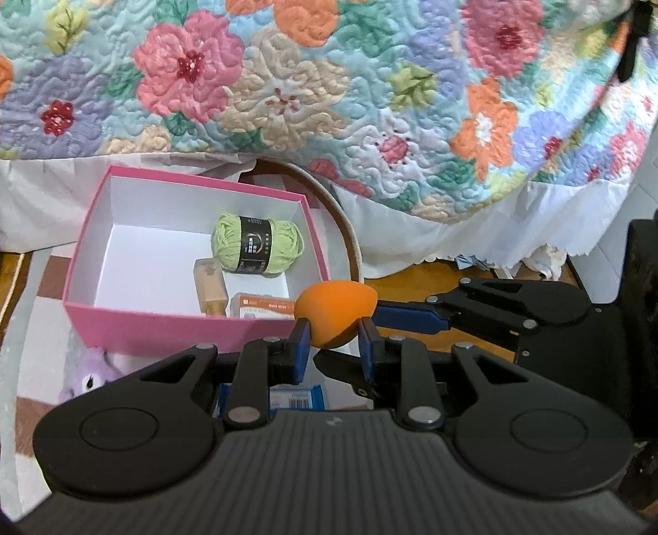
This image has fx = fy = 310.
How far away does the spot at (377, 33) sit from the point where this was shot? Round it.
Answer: In camera coordinates, the spot at (377, 33) has a depth of 27 centimeters.
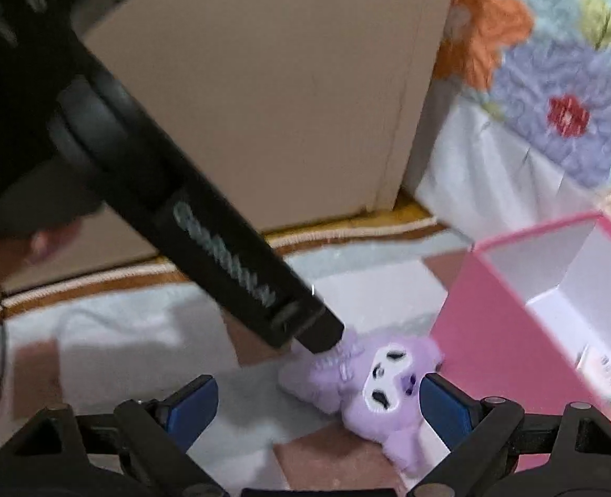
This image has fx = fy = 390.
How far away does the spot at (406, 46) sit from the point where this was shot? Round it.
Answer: In camera coordinates, the spot at (406, 46) has a depth of 31 centimeters.
